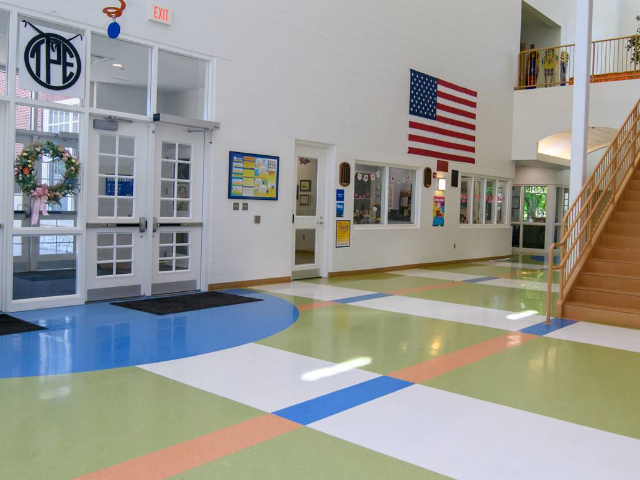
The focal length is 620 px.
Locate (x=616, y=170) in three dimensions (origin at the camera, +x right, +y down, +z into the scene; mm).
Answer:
(4361, -1021, 8813)

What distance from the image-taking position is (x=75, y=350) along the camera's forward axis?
16.8 feet

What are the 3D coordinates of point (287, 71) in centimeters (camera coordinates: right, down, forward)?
(-45, -246, 908)

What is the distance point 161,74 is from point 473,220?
7.89 meters

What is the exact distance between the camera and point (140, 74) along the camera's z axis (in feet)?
25.1

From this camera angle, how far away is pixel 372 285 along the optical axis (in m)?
9.38

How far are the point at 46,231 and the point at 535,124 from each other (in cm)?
1066

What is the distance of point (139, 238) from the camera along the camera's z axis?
302 inches

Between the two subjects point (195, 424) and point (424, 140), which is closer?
point (195, 424)

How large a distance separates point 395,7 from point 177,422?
9.17 meters

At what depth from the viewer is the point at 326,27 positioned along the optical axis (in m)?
9.61

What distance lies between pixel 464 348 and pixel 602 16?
55.3 ft

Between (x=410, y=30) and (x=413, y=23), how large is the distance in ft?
0.52

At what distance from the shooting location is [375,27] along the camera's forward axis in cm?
1046

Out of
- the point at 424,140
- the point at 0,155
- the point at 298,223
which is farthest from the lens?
the point at 424,140

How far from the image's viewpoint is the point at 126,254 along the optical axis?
7613 mm

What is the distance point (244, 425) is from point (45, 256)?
23.3ft

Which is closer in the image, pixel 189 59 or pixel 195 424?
pixel 195 424

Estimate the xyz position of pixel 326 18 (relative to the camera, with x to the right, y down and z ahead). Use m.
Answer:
(0.11, -3.42, 9.58)

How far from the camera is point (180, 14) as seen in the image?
7.73 metres

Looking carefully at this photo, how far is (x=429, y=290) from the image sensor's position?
29.3 feet

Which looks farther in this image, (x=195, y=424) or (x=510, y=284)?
(x=510, y=284)

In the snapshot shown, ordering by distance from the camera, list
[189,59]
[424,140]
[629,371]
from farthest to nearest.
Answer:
[424,140] → [189,59] → [629,371]
